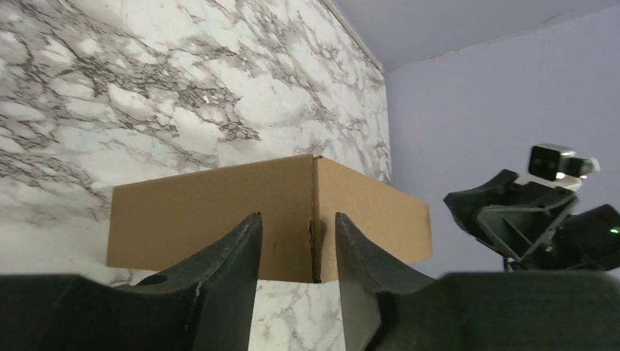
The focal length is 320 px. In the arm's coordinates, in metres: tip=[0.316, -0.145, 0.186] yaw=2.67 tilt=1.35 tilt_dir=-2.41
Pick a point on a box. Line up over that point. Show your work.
Box: pixel (175, 212)
Where the gripper would land: (285, 220)
Offset right in the image ≈ -0.001 m
Offset up in the image ≈ 0.012 m
Image right, in the arm's axes = (cos(yaw), sin(yaw)) = (cos(2.67), sin(2.67)) = (-0.891, 0.454)
Image up, in the arm's axes = (-sin(yaw), cos(yaw)) = (-0.454, -0.891)
Move = offset right · image right + offset up · image up = -0.001 · (-0.891, 0.454) + 0.012 · (-0.454, -0.891) = (-0.005, -0.011) m
Goal = tip + move = (0.316, -0.145) + (-0.005, -0.011) = (0.311, -0.156) m
Length of the move = √((-0.005)² + (-0.011)²) = 0.012 m
Already lined up (within 0.02 m)? 0.012 < 0.02, so yes
